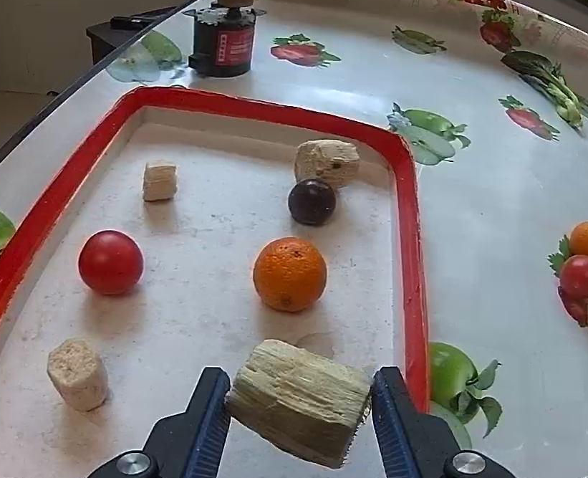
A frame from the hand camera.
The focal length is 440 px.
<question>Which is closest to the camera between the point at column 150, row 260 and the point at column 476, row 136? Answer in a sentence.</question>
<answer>That's the point at column 150, row 260.</answer>
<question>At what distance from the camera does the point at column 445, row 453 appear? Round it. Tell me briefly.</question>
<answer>8 cm, roughly.</answer>
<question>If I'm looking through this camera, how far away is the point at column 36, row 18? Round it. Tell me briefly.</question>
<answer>142 cm from the camera.</answer>
